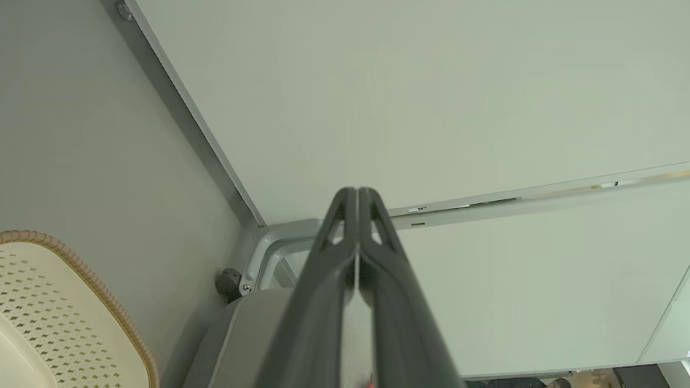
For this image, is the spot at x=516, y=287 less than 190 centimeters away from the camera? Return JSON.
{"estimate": true}
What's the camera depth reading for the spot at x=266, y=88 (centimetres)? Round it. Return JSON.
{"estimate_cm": 70}
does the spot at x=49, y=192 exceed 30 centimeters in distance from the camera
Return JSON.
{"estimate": true}
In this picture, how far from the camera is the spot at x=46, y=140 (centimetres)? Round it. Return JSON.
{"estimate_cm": 50}
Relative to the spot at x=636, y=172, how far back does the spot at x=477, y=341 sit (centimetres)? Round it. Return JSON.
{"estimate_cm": 49}
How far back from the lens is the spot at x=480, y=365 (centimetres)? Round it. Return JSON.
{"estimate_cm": 138}
